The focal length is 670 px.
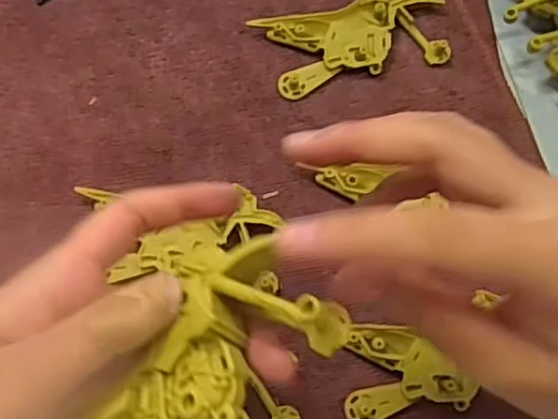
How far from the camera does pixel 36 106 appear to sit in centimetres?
35.3

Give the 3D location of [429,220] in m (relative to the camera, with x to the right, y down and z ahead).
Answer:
(0.039, 0.003, 0.176)

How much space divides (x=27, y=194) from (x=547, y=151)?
280 millimetres

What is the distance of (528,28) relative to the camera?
39.1cm

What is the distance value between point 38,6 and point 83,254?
213 mm

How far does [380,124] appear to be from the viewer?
0.203 m

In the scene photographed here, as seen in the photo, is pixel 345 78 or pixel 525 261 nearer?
pixel 525 261

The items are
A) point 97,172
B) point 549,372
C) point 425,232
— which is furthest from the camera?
point 97,172

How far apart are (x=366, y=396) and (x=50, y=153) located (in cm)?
20.3

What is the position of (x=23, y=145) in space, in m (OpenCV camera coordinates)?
(-0.137, -0.034, 0.347)

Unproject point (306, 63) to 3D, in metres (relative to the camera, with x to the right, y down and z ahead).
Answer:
(0.015, -0.081, 0.368)

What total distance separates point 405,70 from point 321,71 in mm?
48

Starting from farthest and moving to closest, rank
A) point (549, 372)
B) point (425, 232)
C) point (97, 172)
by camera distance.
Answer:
point (97, 172) → point (549, 372) → point (425, 232)

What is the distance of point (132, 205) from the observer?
0.756ft

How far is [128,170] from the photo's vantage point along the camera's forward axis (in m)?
0.348

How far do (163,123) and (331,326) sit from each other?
19.3 cm

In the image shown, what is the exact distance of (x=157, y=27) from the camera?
370mm

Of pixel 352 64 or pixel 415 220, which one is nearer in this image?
pixel 415 220

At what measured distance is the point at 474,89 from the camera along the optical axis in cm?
37.4

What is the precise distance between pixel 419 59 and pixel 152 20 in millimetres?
152

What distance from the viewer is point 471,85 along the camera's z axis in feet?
1.228

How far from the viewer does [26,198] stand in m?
0.340

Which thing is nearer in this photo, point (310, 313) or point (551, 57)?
point (310, 313)
